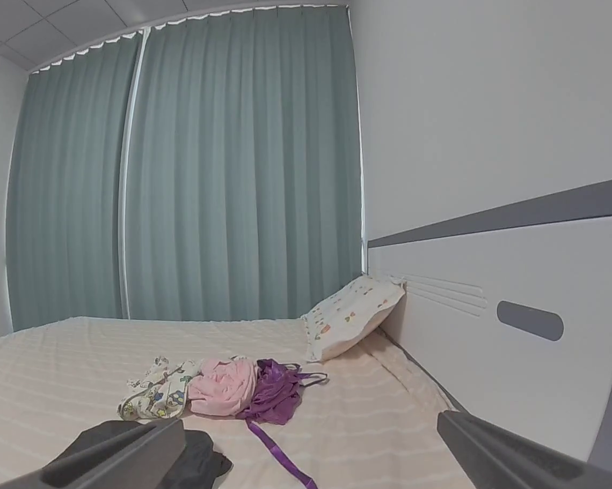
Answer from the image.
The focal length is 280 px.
Which has the larger depth value, pixel (x=68, y=235) or pixel (x=404, y=165)?
a. pixel (x=404, y=165)
b. pixel (x=68, y=235)
b. pixel (x=68, y=235)
Estimate how far from the lens pixel (x=298, y=28) is.
a. 346.7 centimetres
b. 115.7 centimetres
c. 200.2 centimetres
c. 200.2 centimetres
Camera distance of pixel (x=474, y=56)?
a. 50.4 centimetres
b. 81.7 centimetres
a. 50.4 centimetres
Which one is closer up, pixel (x=163, y=297) or pixel (x=327, y=390)?
a. pixel (x=163, y=297)
b. pixel (x=327, y=390)
b. pixel (x=327, y=390)
distance camera pixel (x=352, y=312)
a. 192.7 centimetres
b. 99.3 centimetres
c. 51.2 centimetres
d. 374.0 centimetres
b. 99.3 centimetres
I need the actual distance from pixel (x=68, y=235) to pixel (x=474, y=56), not the on-screen one.
a. 277.1 centimetres
b. 1931.7 centimetres
c. 1011.3 centimetres
d. 529.4 centimetres
a. 277.1 centimetres
How far are pixel (x=327, y=390) and pixel (x=352, y=312) from each other?
a. 34.8 centimetres
b. 149.5 centimetres
c. 72.2 centimetres
a. 34.8 centimetres
